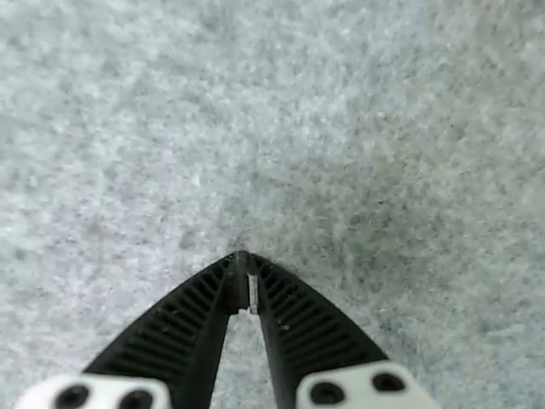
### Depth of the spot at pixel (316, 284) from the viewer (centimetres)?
12.2 cm.

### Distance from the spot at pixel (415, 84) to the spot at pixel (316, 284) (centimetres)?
6.4 cm.

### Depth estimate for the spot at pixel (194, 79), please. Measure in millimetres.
100 mm.

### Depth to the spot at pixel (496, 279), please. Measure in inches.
4.8 in.

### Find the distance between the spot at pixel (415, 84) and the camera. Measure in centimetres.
10.2 cm.

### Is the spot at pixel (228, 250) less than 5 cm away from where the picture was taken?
No.

